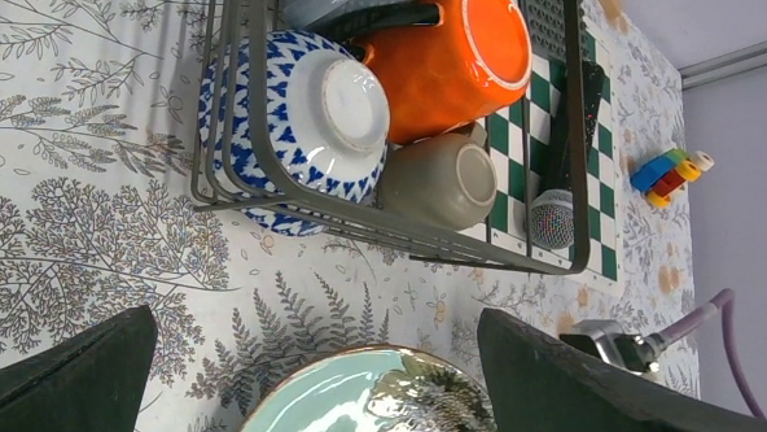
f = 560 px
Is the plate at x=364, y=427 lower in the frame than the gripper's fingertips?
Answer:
yes
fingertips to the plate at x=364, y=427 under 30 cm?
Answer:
yes
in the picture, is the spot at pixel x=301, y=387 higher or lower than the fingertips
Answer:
lower
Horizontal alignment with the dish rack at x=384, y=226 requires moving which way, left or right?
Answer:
right
